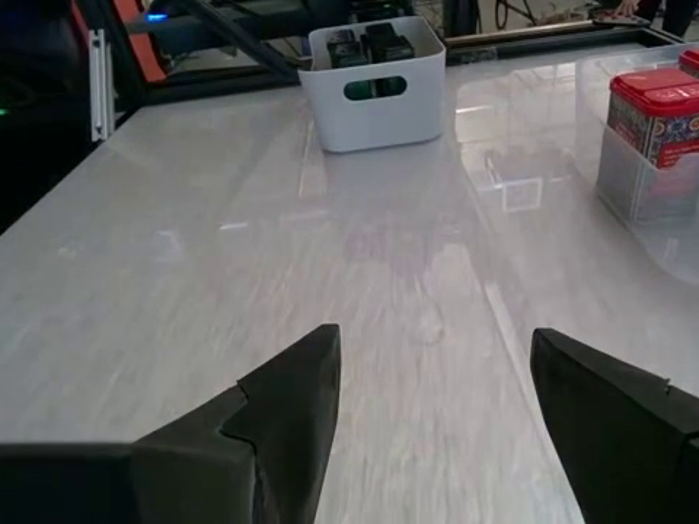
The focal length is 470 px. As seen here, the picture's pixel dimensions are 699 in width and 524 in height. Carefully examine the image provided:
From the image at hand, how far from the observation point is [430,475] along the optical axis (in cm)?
19.5

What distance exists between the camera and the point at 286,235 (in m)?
0.363

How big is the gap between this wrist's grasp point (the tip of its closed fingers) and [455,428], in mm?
120

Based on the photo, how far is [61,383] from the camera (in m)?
0.277

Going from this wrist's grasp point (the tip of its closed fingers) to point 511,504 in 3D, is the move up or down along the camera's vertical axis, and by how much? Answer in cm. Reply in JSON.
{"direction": "down", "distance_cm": 7.7}

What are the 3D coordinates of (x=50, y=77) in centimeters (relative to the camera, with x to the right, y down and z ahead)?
(-48.8, -30.2, 81.6)

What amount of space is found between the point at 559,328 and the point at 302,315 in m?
0.149

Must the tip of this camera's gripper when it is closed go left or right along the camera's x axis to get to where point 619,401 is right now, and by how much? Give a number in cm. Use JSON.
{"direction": "right", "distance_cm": 2.0}

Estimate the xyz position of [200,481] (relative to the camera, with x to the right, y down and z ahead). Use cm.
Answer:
(-1.4, 2.1, 4.7)

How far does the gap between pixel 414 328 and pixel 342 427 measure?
0.071 m

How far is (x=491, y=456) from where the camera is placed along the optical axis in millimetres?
196

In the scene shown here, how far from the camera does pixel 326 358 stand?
8.8cm

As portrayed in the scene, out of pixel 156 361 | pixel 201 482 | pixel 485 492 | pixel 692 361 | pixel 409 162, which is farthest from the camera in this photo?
pixel 409 162

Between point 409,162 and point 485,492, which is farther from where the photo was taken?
point 409,162

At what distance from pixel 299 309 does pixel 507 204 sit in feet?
0.584

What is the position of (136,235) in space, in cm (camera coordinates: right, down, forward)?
(-17.2, -2.2, 39.9)

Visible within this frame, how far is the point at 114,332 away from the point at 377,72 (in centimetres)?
30.0

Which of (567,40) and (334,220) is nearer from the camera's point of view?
(334,220)

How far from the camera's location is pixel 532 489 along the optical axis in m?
0.182

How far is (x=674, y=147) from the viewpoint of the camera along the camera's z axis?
0.281 metres

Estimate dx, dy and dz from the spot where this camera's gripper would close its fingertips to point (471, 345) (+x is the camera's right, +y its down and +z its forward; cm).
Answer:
(4.5, 2.6, 13.9)

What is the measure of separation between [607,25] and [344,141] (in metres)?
0.521

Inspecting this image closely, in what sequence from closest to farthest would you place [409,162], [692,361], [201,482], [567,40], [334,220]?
[201,482] < [692,361] < [334,220] < [409,162] < [567,40]

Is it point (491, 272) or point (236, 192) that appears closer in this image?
point (491, 272)

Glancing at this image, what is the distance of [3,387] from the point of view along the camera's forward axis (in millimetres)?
282

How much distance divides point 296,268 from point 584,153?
27.1cm

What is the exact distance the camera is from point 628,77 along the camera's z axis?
12.11 inches
